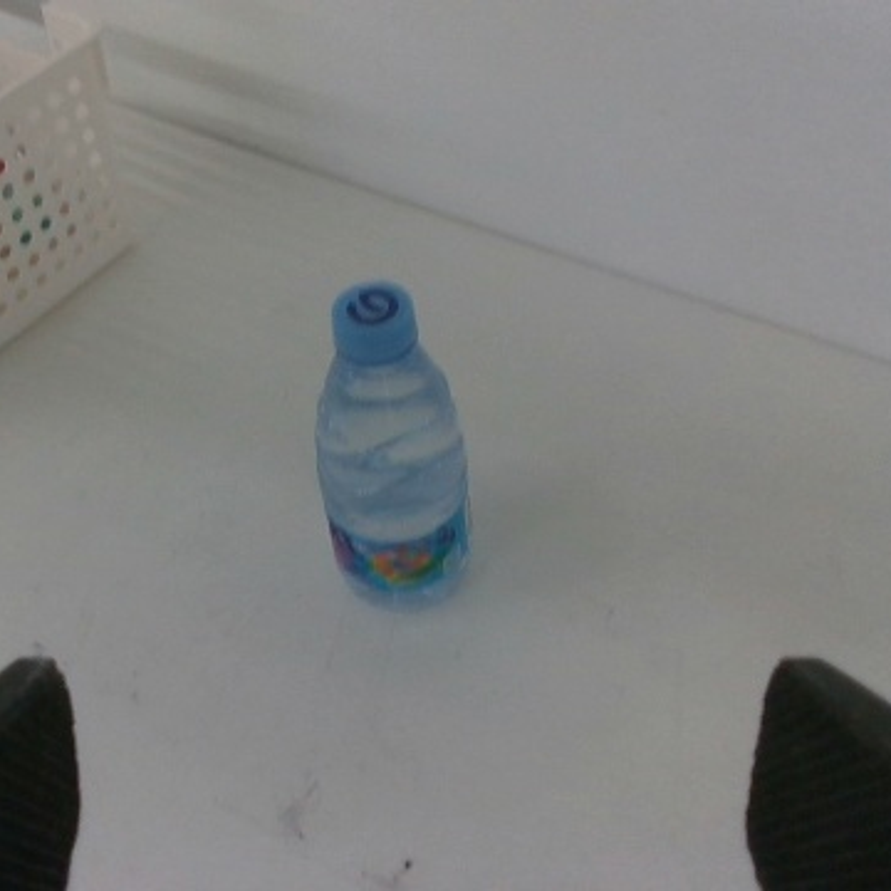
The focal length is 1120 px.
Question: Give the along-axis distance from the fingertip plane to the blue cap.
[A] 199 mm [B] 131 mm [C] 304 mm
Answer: [C]

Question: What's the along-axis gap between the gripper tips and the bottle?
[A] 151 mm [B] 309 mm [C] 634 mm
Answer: [B]

